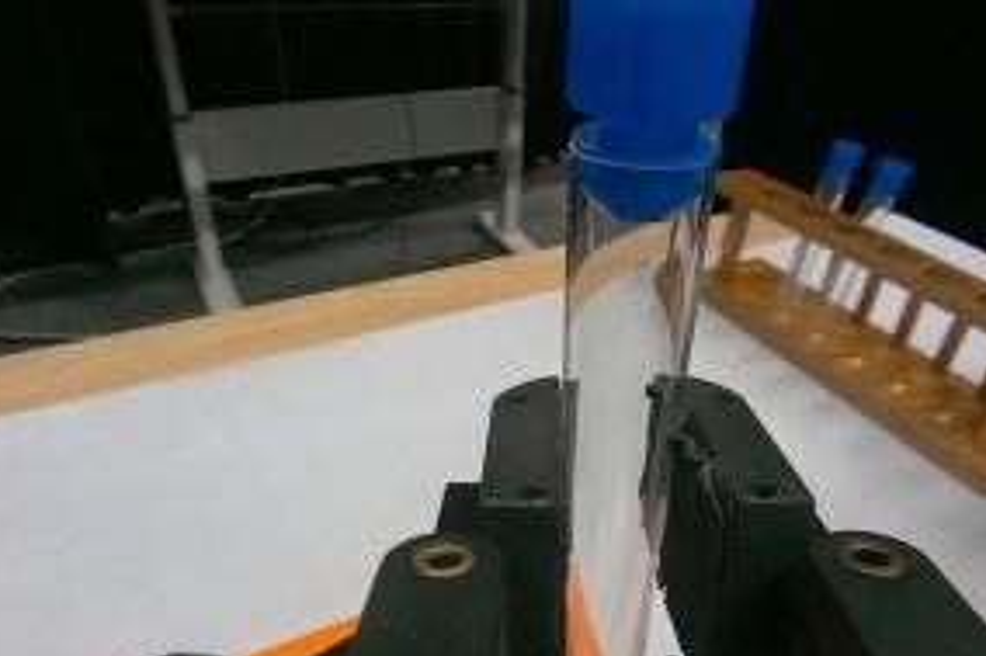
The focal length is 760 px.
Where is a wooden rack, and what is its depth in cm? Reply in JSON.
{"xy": [953, 414], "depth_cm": 41.3}
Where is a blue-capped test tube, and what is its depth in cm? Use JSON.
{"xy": [657, 53], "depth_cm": 5.4}
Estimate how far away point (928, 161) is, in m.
1.217
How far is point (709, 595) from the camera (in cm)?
8.0
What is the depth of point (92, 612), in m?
0.290
